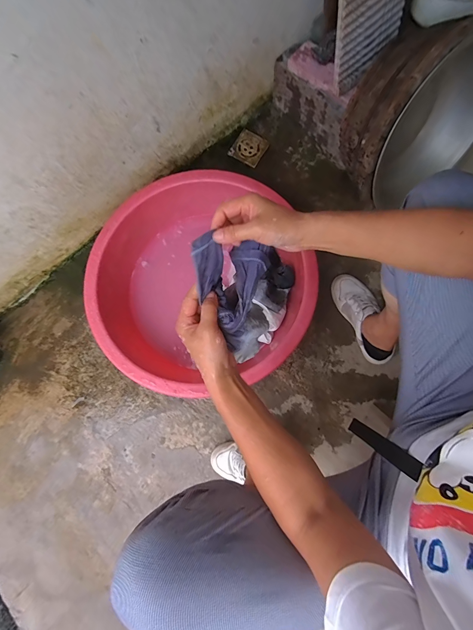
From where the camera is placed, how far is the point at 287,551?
327mm

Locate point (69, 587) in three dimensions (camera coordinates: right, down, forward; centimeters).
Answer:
(-39.8, 64.8, 71.0)

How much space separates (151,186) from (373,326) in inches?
24.27

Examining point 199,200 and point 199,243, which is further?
point 199,200

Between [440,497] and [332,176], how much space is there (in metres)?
0.815

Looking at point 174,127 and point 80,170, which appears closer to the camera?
point 80,170

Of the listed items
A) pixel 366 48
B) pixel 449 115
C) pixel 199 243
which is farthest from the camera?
pixel 449 115

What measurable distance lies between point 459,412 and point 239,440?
311 millimetres

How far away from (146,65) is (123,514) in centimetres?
98.7

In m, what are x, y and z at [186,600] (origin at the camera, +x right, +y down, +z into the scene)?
(-0.048, 0.273, 0.285)

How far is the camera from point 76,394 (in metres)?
0.795

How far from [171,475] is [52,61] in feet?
2.820

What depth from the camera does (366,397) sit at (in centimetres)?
74.6

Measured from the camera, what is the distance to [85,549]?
721 mm

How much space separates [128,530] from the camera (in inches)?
28.09

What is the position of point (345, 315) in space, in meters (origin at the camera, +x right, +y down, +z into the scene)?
(0.282, 0.002, 0.770)

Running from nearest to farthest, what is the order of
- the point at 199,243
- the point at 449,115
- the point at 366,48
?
the point at 199,243
the point at 366,48
the point at 449,115

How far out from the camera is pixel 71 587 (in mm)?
710

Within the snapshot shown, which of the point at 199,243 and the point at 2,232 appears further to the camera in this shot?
the point at 2,232

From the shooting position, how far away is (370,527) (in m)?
0.384

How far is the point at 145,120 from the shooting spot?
67.3 centimetres

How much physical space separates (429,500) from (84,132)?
0.795 metres

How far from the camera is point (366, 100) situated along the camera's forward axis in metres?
0.598
